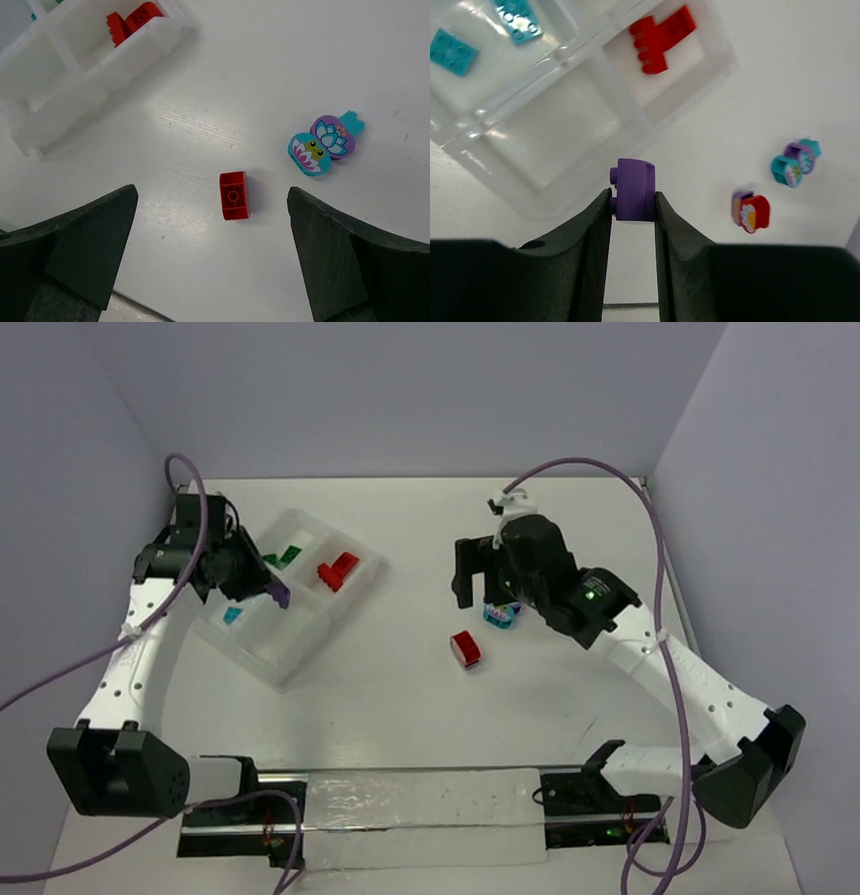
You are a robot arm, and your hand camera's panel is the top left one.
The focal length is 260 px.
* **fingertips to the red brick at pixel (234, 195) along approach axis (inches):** 4
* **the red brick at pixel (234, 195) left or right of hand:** right
